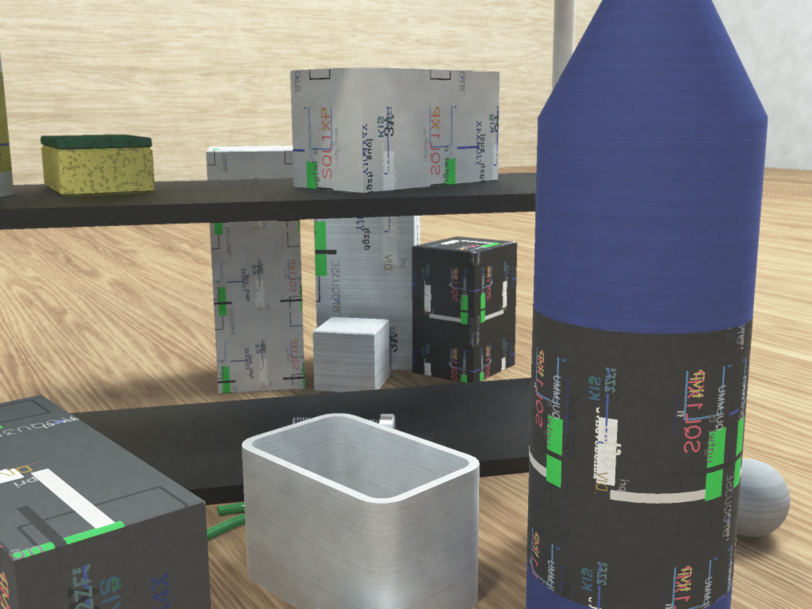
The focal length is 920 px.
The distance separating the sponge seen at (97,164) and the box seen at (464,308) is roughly 34 cm.
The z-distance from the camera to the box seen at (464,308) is 79 cm.
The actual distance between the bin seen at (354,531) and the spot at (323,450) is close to 10 cm.
